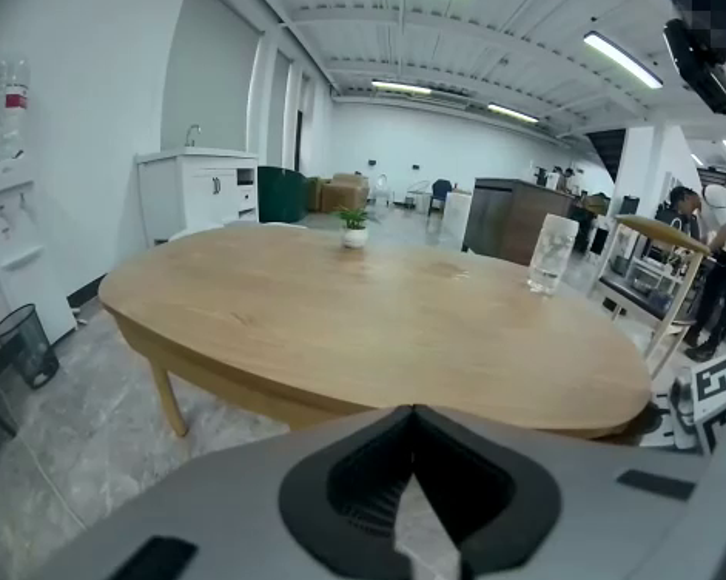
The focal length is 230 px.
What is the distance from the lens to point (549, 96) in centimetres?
264.9

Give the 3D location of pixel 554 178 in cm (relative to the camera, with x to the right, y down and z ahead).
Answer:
(134.8, -84.1, 122.9)

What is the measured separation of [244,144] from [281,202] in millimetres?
1032

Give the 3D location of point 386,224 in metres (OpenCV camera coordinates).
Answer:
(0.309, -0.931, 3.210)

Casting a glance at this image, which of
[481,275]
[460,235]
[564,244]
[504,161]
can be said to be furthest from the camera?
[504,161]

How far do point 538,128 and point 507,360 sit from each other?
6.368 m

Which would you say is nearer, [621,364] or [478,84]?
[621,364]

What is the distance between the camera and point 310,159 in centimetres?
424.5

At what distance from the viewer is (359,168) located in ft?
16.129

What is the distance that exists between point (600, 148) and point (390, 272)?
640.5cm

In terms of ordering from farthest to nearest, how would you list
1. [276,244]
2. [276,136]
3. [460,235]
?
[276,136] > [460,235] > [276,244]

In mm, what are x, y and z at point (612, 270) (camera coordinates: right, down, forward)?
(3882, -328, 2362)

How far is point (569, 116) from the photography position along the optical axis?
9.467 feet

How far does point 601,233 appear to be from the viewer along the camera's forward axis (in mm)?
2401

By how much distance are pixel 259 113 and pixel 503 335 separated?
363.1cm

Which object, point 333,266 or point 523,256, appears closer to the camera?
point 333,266

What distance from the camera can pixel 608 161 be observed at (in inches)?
116.80

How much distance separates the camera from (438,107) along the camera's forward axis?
4.052 metres

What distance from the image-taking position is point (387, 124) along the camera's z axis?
4.442 m

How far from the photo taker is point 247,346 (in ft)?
0.702

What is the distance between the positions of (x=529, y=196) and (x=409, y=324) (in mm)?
1466

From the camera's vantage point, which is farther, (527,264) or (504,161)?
(504,161)

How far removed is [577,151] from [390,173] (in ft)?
15.054
